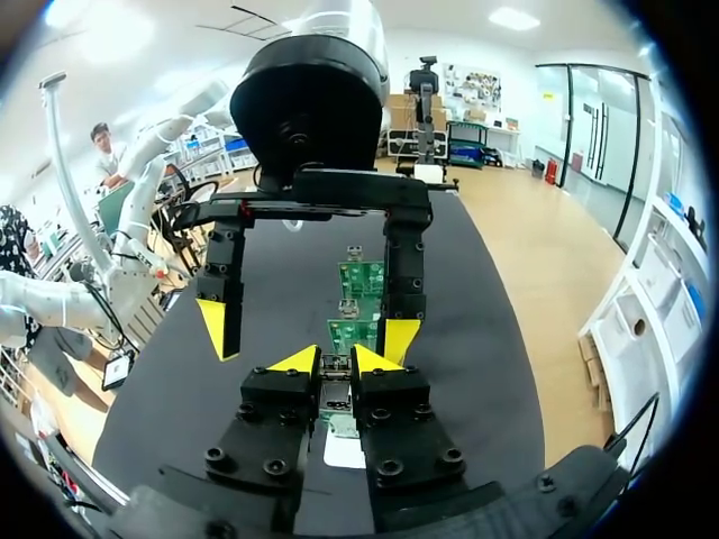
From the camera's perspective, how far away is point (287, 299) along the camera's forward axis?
1.374 feet

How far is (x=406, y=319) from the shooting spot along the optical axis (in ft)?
0.387

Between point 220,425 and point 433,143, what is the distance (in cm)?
263.3

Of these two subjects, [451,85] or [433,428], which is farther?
[451,85]

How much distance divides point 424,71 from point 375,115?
2.476m

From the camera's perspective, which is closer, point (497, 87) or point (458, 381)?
point (458, 381)

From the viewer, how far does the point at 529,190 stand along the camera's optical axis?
2.439 metres

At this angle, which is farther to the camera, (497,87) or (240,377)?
(497,87)

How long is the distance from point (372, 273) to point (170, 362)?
15.19 inches

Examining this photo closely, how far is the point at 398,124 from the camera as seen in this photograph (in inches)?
116.19

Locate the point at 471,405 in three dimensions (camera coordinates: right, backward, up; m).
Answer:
(0.158, -0.227, -0.180)

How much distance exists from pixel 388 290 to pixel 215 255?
4.11 inches

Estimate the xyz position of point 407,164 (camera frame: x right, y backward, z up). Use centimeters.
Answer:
(77.3, -273.2, 123.2)

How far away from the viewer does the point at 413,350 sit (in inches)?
12.19

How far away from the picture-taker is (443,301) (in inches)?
14.64

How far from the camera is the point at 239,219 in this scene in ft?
0.454

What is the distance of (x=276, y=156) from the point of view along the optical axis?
110 mm
